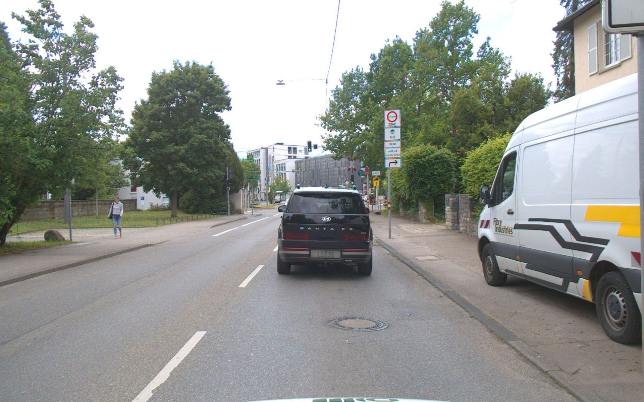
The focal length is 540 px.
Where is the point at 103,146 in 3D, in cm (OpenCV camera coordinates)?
(-756, -165, 1829)

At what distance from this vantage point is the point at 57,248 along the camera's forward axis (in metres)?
18.6

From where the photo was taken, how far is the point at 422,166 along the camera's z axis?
27.5 metres

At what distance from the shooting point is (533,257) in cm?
731

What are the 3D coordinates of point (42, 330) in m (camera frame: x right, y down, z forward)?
(-3.37, 1.50, 6.41)

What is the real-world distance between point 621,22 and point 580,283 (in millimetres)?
3053

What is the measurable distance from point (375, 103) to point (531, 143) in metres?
39.6

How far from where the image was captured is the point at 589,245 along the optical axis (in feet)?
19.4

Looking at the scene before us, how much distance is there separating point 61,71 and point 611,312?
17.8 metres

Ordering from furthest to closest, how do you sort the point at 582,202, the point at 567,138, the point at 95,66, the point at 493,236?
the point at 95,66 → the point at 493,236 → the point at 567,138 → the point at 582,202

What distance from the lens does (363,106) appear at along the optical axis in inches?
1700

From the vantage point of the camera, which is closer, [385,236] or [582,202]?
[582,202]

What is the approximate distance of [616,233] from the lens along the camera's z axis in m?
5.40

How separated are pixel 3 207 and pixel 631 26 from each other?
1605 cm

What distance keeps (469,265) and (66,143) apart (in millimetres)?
12906

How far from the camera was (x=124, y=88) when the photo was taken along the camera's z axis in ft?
54.5

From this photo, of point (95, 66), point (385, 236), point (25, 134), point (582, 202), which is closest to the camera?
point (582, 202)

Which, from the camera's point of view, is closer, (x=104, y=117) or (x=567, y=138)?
(x=567, y=138)

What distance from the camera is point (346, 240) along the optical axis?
9.62 m

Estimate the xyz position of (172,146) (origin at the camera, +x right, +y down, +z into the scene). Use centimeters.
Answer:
(-1114, -353, 3893)

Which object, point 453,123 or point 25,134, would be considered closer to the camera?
point 25,134

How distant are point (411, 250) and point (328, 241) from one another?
568 cm

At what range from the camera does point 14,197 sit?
15507 mm
